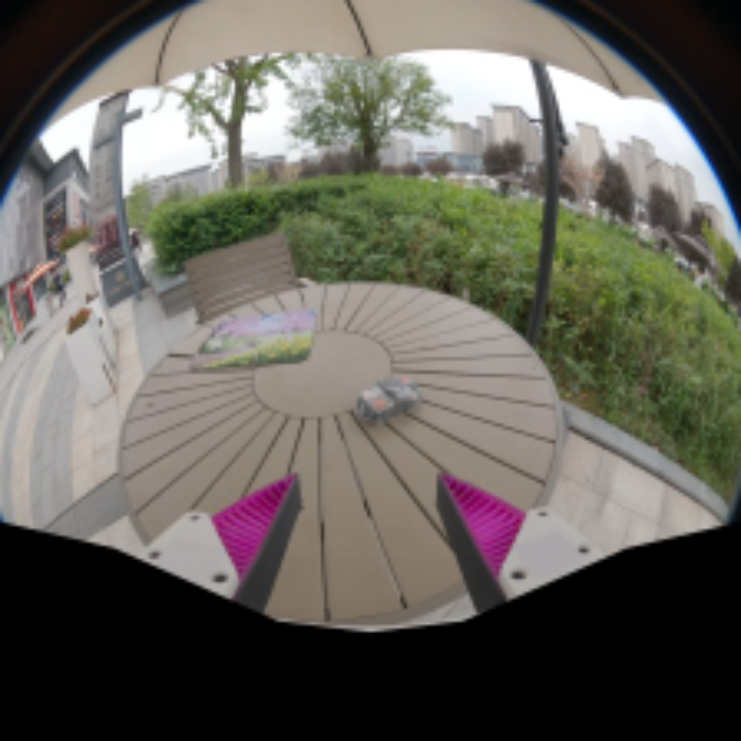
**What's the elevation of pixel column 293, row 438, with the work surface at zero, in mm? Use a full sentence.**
Relative to the work surface, the height of pixel column 293, row 438 is 0 millimeters.

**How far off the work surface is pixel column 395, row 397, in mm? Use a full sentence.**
Relative to the work surface, the height of pixel column 395, row 397 is 26 millimeters.

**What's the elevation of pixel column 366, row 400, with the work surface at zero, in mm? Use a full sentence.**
Relative to the work surface, the height of pixel column 366, row 400 is 25 millimeters.

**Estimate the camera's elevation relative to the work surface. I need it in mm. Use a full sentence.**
The camera is 308 millimeters above the work surface.

